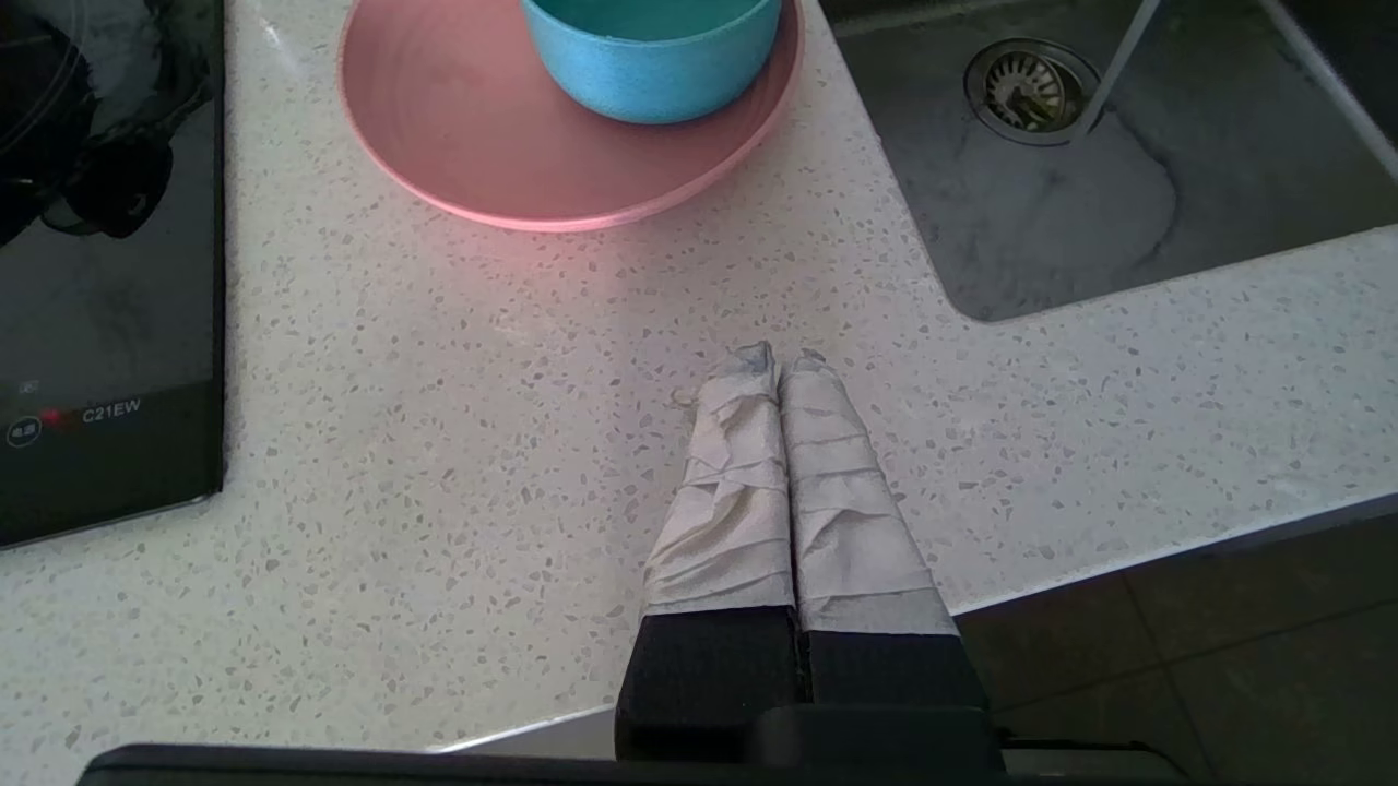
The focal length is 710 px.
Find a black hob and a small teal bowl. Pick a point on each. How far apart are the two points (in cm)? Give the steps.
Black hob: pixel (109, 61), depth ≈ 33.6 cm
Small teal bowl: pixel (652, 61), depth ≈ 26.6 cm
Gap across the image ≈ 27.1 cm
Depth gap = 33.6 − 26.6 = 7.0 cm
Straight-line distance = √(gap across the image² + depth gap²) = √(27.1² + 7.0²) = 28.0 cm
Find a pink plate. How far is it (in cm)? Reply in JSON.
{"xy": [473, 129], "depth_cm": 31.3}
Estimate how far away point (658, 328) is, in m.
0.29
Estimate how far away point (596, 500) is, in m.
0.27
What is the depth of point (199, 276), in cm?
29.5
